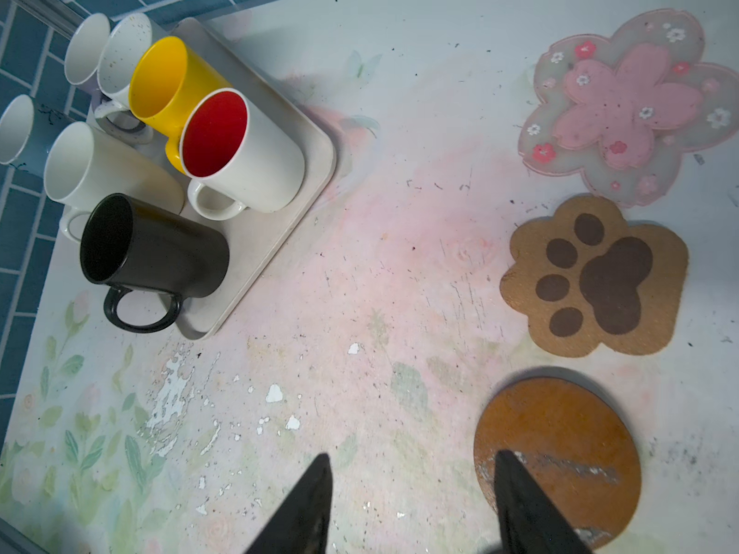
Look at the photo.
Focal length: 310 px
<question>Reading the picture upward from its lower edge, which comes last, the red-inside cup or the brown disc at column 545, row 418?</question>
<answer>The red-inside cup</answer>
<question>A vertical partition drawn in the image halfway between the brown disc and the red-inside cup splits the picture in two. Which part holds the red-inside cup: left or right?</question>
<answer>Left</answer>
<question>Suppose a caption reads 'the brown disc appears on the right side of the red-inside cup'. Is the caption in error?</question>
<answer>No</answer>
